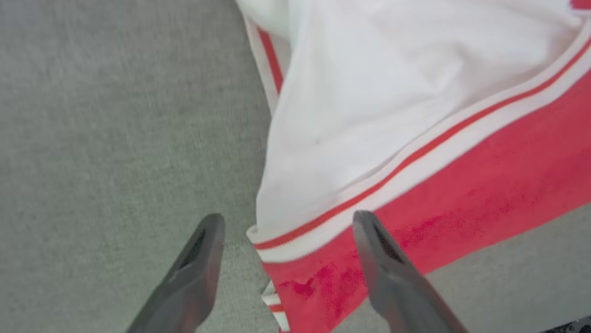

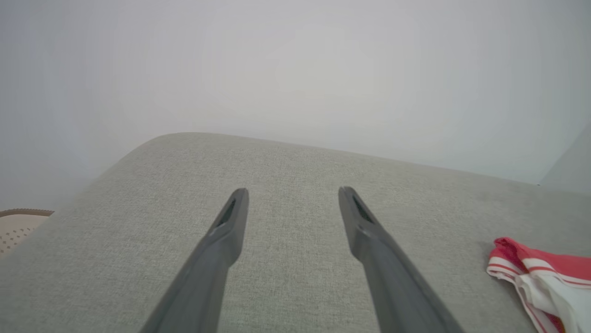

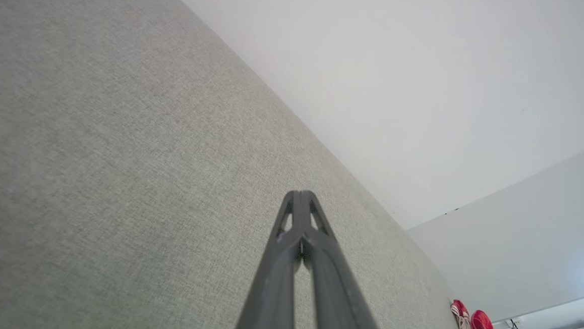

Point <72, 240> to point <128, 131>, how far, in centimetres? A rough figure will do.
8 centimetres
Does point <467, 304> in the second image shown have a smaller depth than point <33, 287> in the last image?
No
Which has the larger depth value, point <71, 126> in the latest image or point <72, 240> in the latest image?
Point <71, 126> in the latest image
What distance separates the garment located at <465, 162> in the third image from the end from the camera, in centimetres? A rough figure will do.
16 centimetres
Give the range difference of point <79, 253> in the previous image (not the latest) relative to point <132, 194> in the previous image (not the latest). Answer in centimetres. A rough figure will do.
-7 centimetres
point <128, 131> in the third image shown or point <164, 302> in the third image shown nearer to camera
Point <164, 302> in the third image shown
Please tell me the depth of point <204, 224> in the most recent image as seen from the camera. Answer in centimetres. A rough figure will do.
18 centimetres
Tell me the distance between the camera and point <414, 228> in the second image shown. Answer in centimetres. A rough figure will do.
24 centimetres
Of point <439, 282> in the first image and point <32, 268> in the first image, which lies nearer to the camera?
Point <32, 268> in the first image
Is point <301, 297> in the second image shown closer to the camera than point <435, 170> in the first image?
No
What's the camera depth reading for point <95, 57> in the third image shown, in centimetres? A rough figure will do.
18 centimetres
